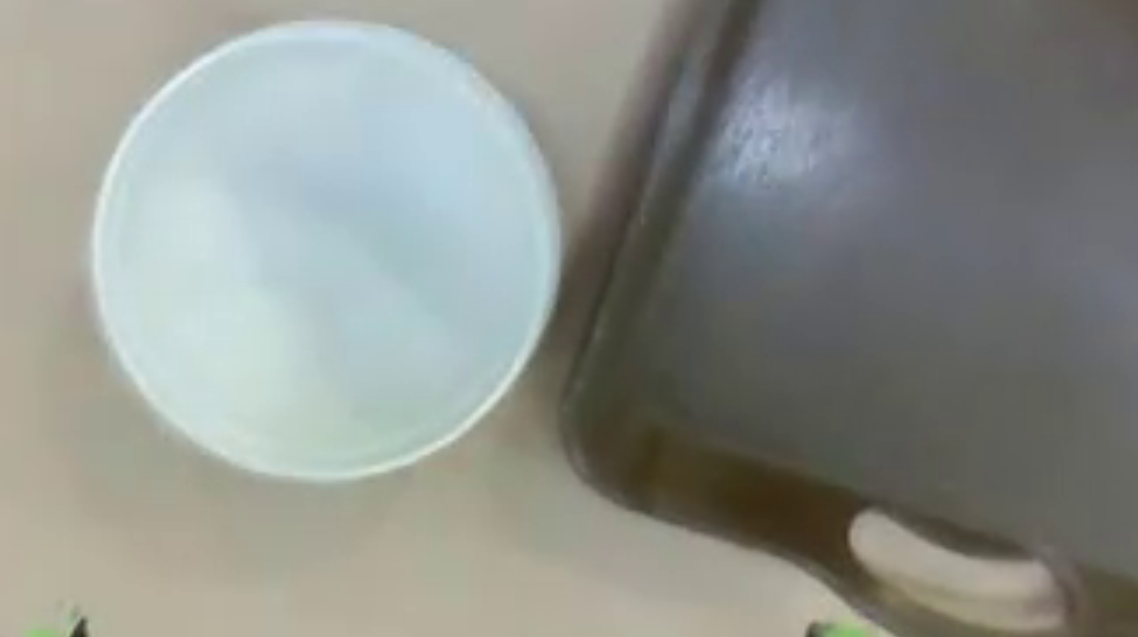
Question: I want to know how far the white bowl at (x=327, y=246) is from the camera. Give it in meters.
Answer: approx. 0.348 m

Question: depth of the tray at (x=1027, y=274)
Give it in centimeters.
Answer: approx. 35.2 cm

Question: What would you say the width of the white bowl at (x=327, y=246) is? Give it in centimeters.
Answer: approx. 11.4 cm

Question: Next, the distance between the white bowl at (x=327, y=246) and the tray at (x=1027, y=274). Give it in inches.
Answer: approx. 8.1 in

